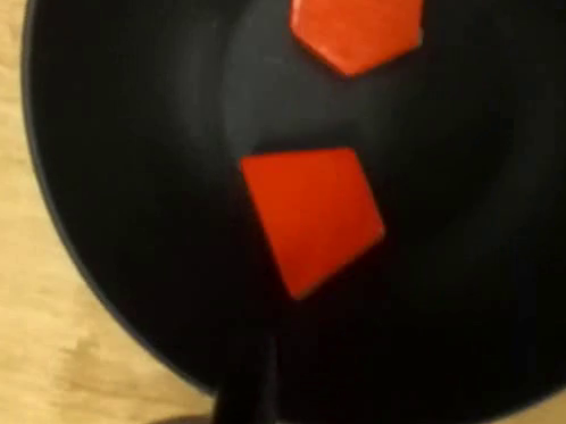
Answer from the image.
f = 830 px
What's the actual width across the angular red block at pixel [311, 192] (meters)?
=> 0.035
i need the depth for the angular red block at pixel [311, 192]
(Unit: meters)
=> 0.257
